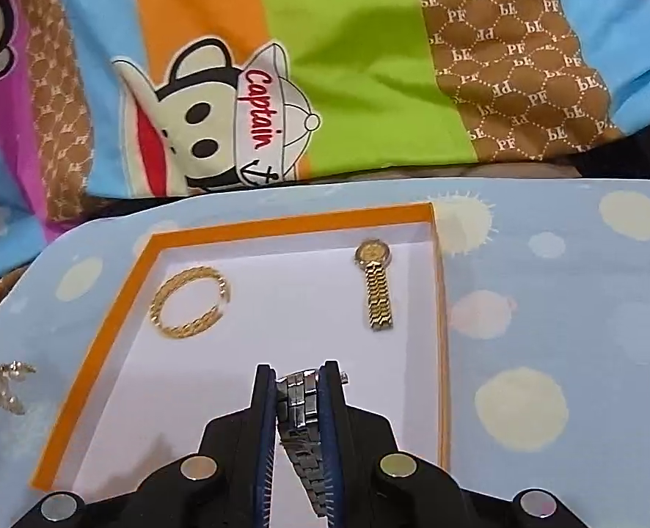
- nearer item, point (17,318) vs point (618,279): Point (618,279)
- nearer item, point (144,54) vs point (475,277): Point (475,277)
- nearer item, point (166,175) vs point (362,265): Point (362,265)
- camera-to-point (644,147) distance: 0.336 m
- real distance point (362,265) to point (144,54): 0.317 m
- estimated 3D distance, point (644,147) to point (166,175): 0.481 m
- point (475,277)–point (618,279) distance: 0.093 m
